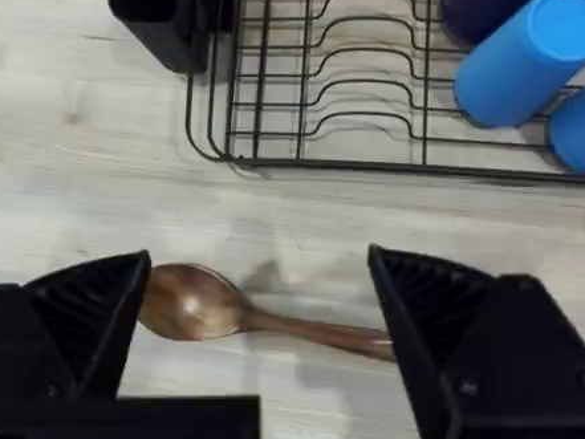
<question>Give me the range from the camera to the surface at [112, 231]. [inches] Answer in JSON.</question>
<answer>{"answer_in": 17}</answer>
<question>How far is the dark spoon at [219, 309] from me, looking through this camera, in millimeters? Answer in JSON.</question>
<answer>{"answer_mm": 414}</answer>
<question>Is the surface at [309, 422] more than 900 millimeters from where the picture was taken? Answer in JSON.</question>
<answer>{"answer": false}</answer>
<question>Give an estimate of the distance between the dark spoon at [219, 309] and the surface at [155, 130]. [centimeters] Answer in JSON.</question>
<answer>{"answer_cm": 18}</answer>
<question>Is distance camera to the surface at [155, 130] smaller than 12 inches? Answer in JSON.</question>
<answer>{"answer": false}</answer>
